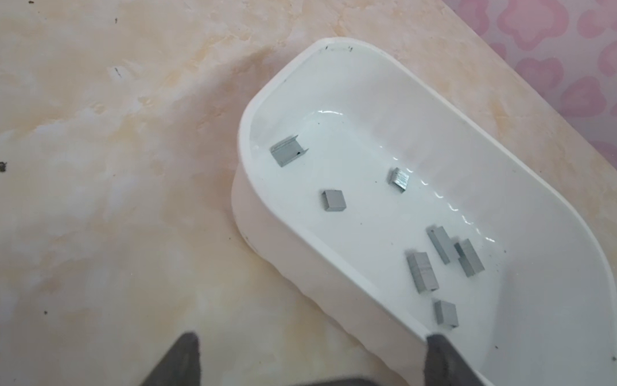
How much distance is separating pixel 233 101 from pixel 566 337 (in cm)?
26.7

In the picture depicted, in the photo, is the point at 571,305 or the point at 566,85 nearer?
the point at 571,305

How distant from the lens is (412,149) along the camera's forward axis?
1.011 feet

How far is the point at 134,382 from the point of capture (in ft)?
0.61

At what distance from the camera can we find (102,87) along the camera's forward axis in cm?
24.4

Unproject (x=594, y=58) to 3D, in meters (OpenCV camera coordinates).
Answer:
(0.387, -0.171, 0.501)

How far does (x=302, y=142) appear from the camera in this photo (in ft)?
0.94

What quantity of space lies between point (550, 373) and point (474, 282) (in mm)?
65

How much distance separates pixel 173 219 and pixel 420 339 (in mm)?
143

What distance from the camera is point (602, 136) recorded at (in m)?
0.54

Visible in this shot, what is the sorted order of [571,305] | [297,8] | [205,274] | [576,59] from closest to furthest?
[205,274]
[571,305]
[297,8]
[576,59]

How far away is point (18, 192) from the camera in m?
0.20

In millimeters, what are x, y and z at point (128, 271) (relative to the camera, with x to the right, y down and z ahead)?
(-92, 36, 205)

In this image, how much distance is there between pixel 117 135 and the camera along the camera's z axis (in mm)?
234

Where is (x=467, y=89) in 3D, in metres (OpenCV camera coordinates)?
(0.183, -0.112, 0.432)

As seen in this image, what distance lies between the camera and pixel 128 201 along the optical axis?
0.22 meters

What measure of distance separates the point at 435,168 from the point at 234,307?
0.18m

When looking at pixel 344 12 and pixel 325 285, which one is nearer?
pixel 325 285

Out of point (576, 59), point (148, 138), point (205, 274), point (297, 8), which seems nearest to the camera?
point (205, 274)

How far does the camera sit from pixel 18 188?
199 mm

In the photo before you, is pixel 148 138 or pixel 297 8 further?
pixel 297 8

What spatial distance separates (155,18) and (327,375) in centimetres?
26.4

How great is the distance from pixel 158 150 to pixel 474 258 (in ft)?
0.77
